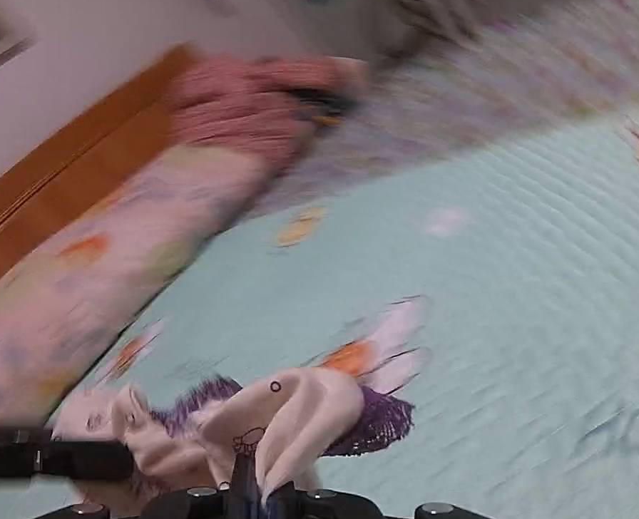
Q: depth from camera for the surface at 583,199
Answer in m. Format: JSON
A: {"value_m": 0.419}
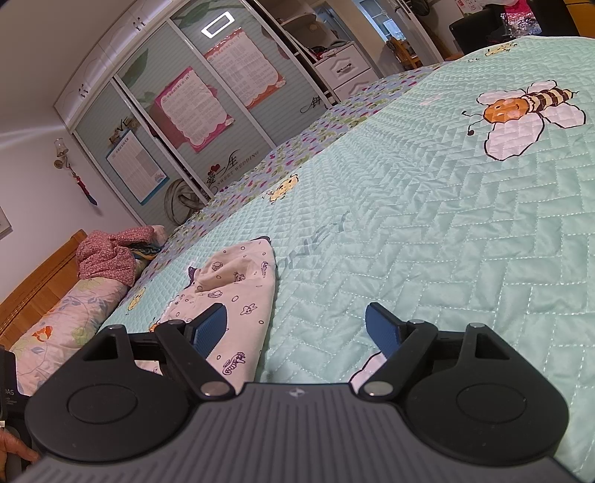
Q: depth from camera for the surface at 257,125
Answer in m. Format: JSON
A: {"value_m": 2.001}
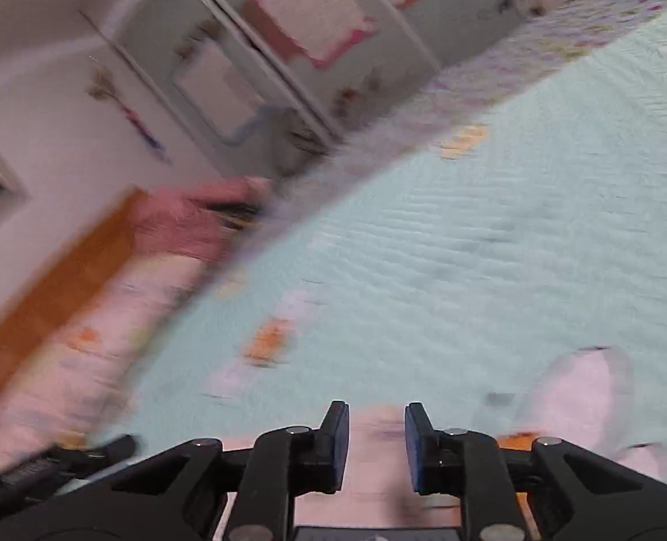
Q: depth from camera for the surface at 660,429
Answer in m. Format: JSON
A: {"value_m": 0.109}
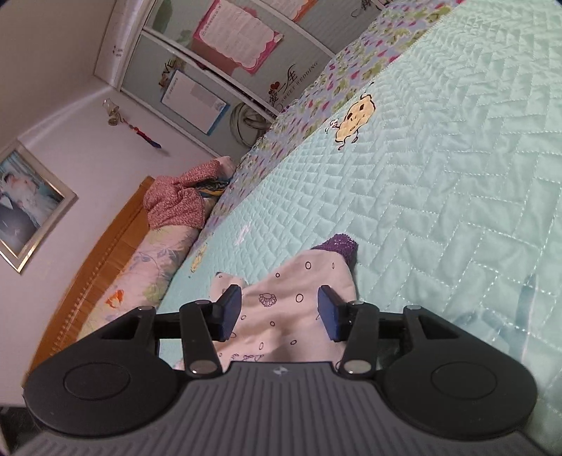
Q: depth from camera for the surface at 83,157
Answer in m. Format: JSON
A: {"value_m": 1.572}
